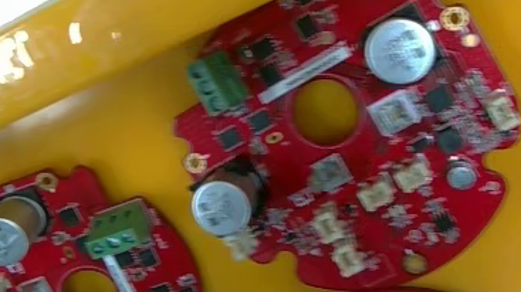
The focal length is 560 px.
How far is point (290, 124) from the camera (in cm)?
15.7
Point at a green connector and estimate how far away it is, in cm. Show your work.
Position in the image: (127, 226)
Endpoints: (86, 242), (148, 217)
Apparent size = √((148 - 86)² + (242 - 217)²) = 67 px
Real size ≈ 1.9 cm
Distance from the camera = focal length · real size / apparent size = 560 · 1.9 / 67 = 15.9 cm
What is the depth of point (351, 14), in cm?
14.8
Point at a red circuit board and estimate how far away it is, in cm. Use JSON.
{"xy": [70, 207], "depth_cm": 17.5}
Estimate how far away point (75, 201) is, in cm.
17.5
